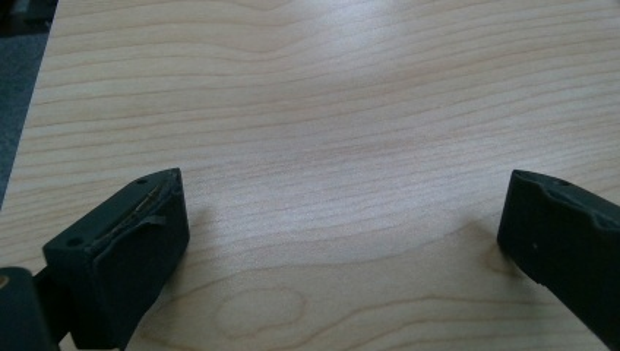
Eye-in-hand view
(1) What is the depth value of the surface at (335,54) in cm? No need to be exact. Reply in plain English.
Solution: Estimated at 13 centimeters.
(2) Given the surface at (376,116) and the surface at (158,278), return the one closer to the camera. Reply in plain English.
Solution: The surface at (158,278), by the look of it.
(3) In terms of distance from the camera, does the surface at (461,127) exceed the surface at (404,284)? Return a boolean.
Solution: true
